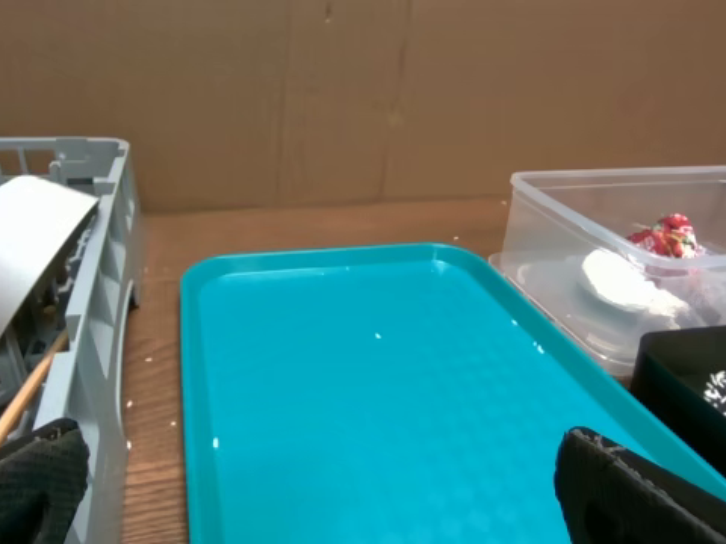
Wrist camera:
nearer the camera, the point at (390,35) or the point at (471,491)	point at (471,491)
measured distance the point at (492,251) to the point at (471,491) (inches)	13.2
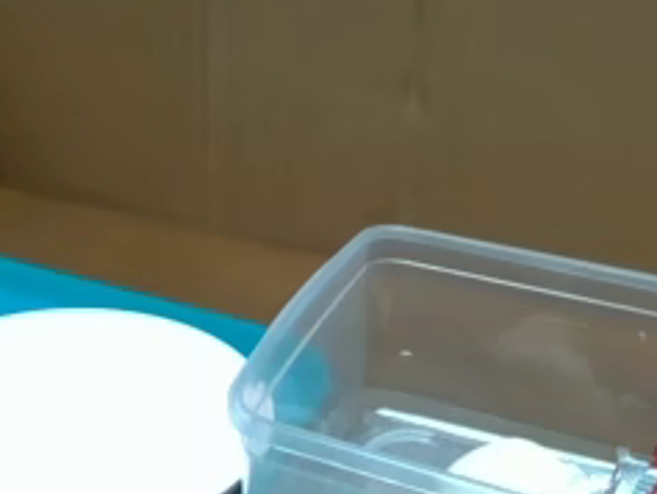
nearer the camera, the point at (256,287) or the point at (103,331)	point at (103,331)
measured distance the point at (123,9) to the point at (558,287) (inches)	15.8
